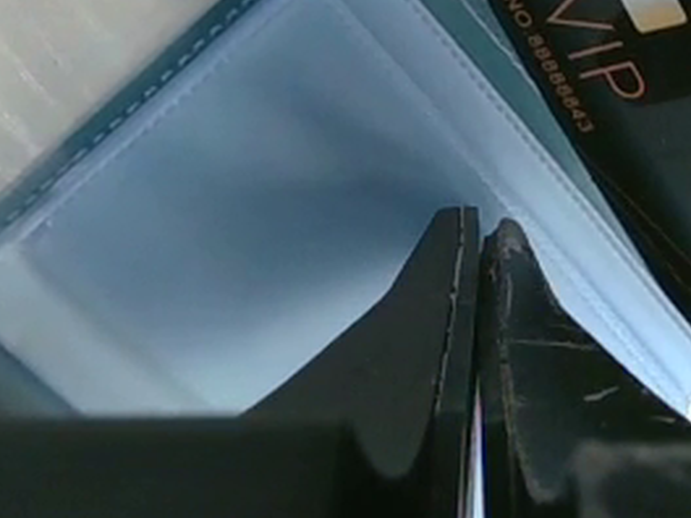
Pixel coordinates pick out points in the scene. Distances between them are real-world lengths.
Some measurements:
how far pixel x=158, y=247 from pixel x=226, y=330
Reply in plain English.
It comes to 1.5 cm.
how far pixel x=619, y=90 from pixel x=569, y=328
Reply in plain English.
It comes to 5.4 cm.
how far pixel x=320, y=197 from pixel x=362, y=17
Reply in plain English.
It comes to 2.6 cm.
Which of the two, pixel x=320, y=197 or pixel x=569, y=328, is further from the camera? Reply in plain English.
Pixel x=320, y=197 is deeper.
Report the depth value at pixel x=226, y=330. Reply in plain English.
It's roughly 14.5 cm from the lens.
